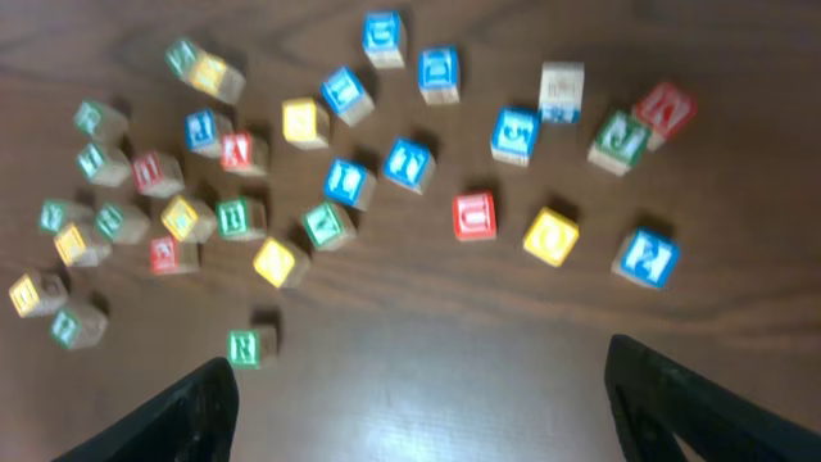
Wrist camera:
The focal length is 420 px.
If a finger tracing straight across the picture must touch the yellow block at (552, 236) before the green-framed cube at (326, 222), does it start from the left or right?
right
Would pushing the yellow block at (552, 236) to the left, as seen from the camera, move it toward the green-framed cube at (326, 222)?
yes
